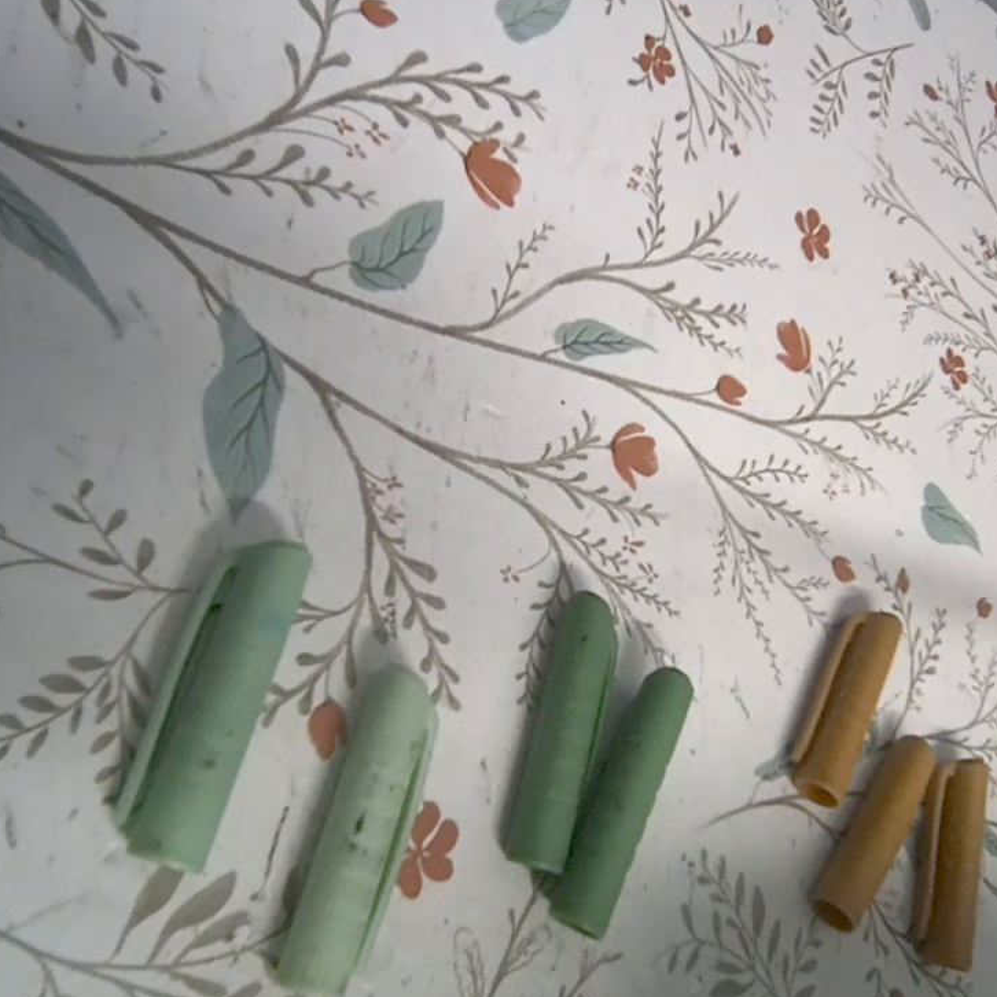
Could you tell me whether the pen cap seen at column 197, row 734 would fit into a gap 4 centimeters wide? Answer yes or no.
Yes
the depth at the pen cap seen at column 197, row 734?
16.1 centimeters
